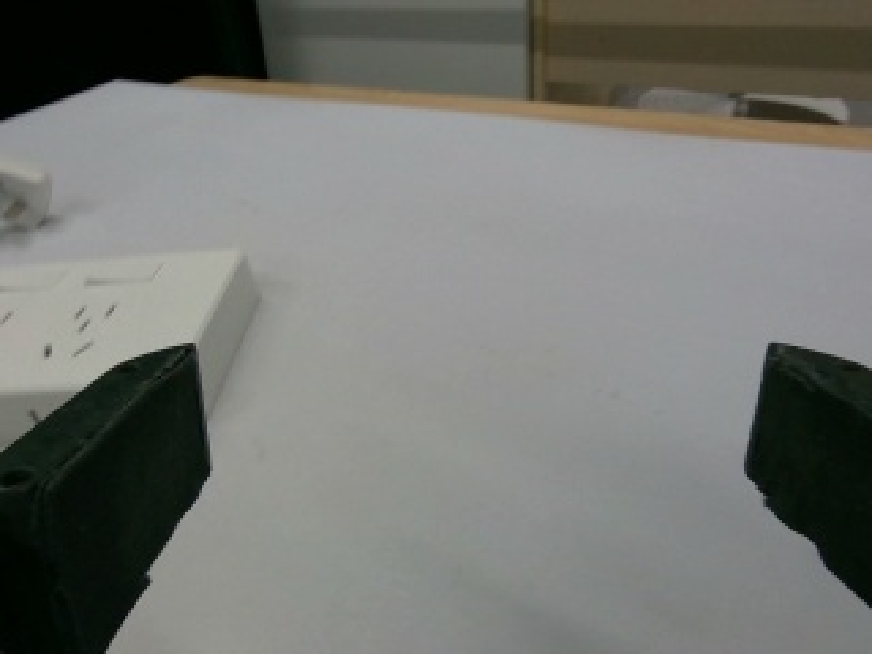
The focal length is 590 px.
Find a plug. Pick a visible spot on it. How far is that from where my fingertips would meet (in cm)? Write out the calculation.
Where the fingertips would meet: pixel (471, 361), depth ≈ 11.2 cm
Plug: pixel (9, 183), depth ≈ 33.7 cm
Ahead = object depth − fingertip depth = 33.7 − 11.2 = 22.5 cm
Right of the fingertips ≈ -24.7 cm
Down from the fingertips ≈ -8.8 cm
Straight-line distance = √(ahead² + right² + down²) = √(22.5² + (-24.7)² + (-8.8)²) = 34.6 cm
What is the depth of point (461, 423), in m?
0.192
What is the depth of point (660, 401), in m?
0.190
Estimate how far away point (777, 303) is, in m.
0.222
